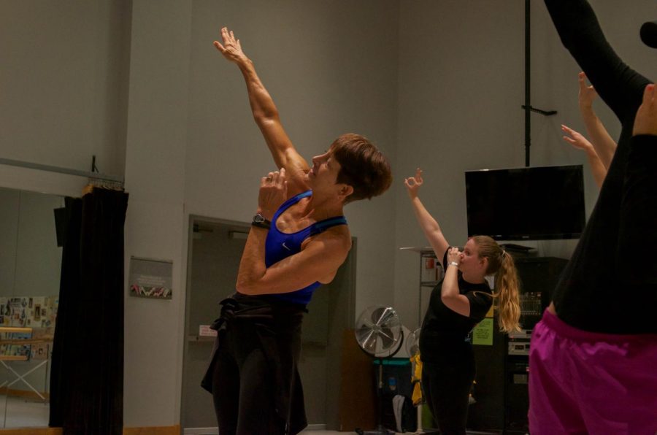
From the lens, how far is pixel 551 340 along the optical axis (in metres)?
1.52

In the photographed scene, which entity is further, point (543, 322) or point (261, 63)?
point (261, 63)

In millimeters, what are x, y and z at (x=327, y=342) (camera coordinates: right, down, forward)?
(-13, 1460, 9062)

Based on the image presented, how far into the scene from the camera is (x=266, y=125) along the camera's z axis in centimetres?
312

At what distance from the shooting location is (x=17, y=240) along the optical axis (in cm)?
658

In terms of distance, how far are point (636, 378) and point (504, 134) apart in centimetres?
780

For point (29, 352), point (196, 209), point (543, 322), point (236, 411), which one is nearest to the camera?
point (543, 322)

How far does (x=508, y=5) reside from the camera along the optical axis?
9156 mm

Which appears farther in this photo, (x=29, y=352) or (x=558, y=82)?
(x=558, y=82)

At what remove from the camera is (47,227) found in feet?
22.1

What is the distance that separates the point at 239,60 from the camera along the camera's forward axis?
325 cm

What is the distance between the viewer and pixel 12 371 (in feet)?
20.8

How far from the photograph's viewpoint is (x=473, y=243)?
458 centimetres

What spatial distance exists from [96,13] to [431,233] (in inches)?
170

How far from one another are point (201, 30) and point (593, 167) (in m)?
6.48

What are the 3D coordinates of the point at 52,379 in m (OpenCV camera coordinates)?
(-2.33, 1.36, 6.56)

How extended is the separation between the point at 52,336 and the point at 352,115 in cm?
450

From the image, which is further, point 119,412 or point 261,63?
point 261,63

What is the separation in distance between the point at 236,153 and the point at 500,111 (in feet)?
10.3

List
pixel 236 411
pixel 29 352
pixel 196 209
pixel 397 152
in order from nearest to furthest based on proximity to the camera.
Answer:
1. pixel 236 411
2. pixel 29 352
3. pixel 196 209
4. pixel 397 152

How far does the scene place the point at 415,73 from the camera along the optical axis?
9961 millimetres

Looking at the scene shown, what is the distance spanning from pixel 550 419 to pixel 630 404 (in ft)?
0.53

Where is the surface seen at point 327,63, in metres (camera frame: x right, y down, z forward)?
(-0.01, -1.84, 9.29)
